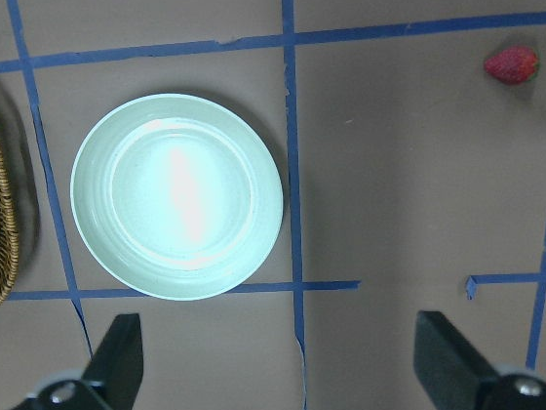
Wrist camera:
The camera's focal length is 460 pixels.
Input: If the camera panned left, would the plate near [176, 189]'s distance from the centre of the view grow?
Output: no
Input: Suppose the image is mirrored so that its top and bottom trade places. Is the strawberry near [515, 64] then on the left or right side?
Output: right
